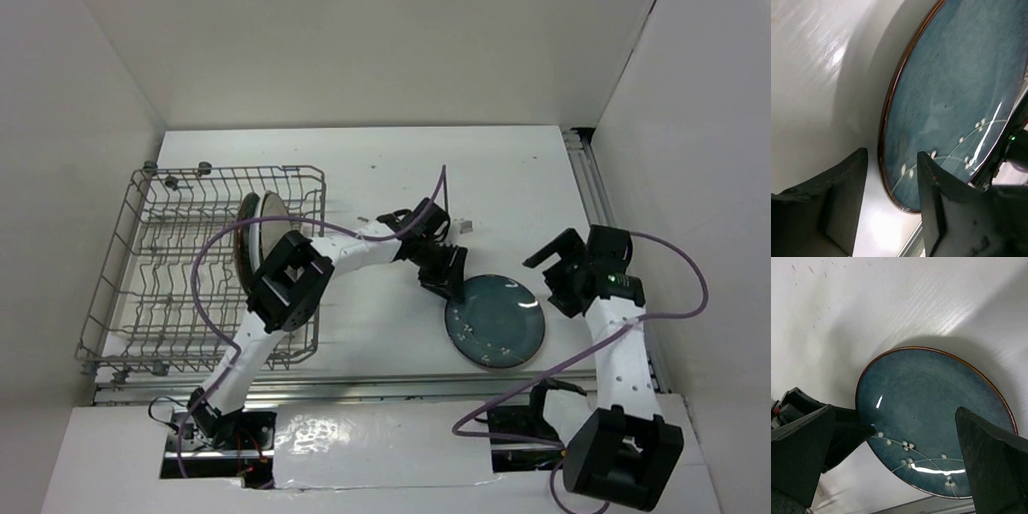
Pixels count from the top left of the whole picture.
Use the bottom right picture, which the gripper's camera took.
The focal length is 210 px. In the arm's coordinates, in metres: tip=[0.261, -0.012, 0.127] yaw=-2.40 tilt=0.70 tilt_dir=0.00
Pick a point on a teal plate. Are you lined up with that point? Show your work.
Teal plate: pixel (935, 412)
Spot straight below the gripper: (944, 371)
Error right in the picture ≈ -0.012 m
Error up in the picture ≈ -0.060 m
Picture right, in the arm's axes = (cos(yaw), sin(yaw)) = (cos(-2.40), sin(-2.40)) = (-0.737, -0.675)
Picture up, in the arm's axes = (-sin(yaw), cos(yaw)) = (0.675, -0.737)
Move = error right × picture right + error up × picture up = -0.012 × (-0.737, -0.675) + (-0.060) × (0.675, -0.737) = (-0.032, 0.052) m
New position = tip + move = (0.261, -0.012) + (-0.032, 0.052) = (0.229, 0.040) m
Length of the move = √((-0.032)² + 0.052²) = 0.061 m
Lined up (within 0.02 m)? 0.061 ≥ 0.02, so no
